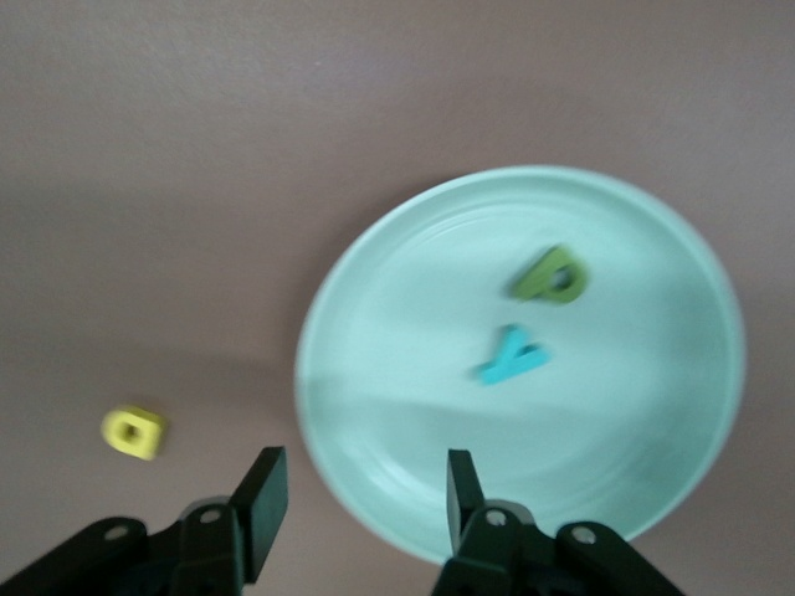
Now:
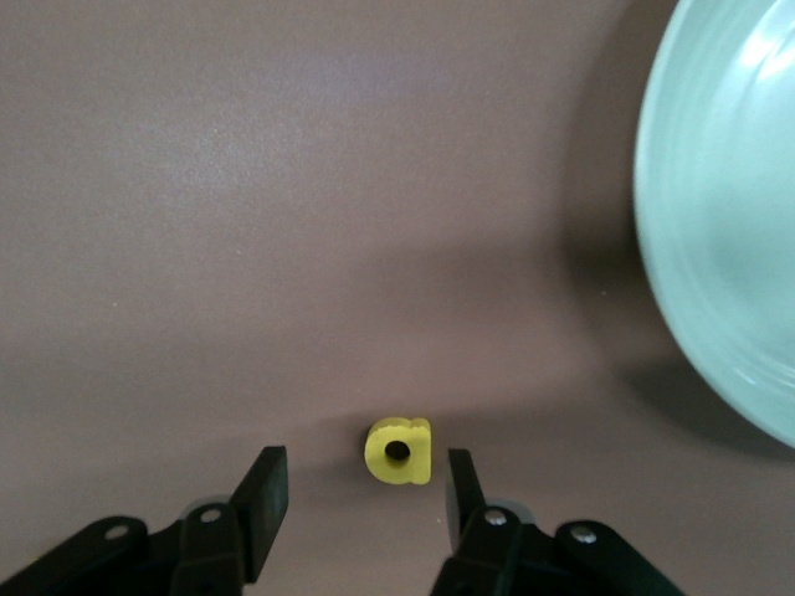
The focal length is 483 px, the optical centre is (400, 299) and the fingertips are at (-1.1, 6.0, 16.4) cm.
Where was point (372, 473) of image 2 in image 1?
[103, 438]
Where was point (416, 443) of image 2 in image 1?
[141, 430]
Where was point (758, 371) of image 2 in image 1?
[381, 477]
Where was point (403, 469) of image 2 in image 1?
[127, 444]
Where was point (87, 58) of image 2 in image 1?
out of view
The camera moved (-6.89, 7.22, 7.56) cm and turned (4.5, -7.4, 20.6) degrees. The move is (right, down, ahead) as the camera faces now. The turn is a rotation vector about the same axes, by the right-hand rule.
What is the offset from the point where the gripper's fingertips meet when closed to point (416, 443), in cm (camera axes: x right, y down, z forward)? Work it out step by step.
In image 1: (141, 430)
Lens distortion: small
With the camera's turn undone = (141, 430) rotated by (-4.5, 7.4, -20.6) degrees = (275, 534)
Disparity in x = 275 − 416 = -141 px
Pixels from centre = 275 − 400 = -125 px
Depth = (focal length × move right − pixels from centre × move ahead) ÷ disparity = (483 × (-6.89) − (-125) × 7.56) ÷ (-141) = (-3327.87 − (-945)) ÷ (-141) = -2382.87 ÷ (-141) = 16.9 cm
Right of the camera = (x − centre x) × depth ÷ focal length = (416 − 400) × 16.9 ÷ 483 = 0.6 cm
Down from the camera = (y − centre y) × depth ÷ focal length = (443 − 299) × 16.9 ÷ 483 = 5.0 cm
From the fingertips = (right, down, depth) − fingertips = (0.6, 5.0, 16.9) − (-1.1, 6.0, 16.4) = (1.7, -1.0, 0.5) cm
Would closing now pinch that exact spot? maybe
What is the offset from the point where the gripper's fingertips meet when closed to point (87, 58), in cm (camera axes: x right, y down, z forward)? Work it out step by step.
In image 1: out of view, so can't triangulate
Depth by eye ≈ 16.7 cm
Right of the camera ≈ -11.0 cm
Down from the camera ≈ -8.5 cm
From the fingertips = (right, down, depth) − fingertips = (-11.0, -8.5, 16.7) − (-1.1, 6.0, 16.4) = (-9.9, -14.5, 0.3) cm
Would closing now pinch that exact spot? no
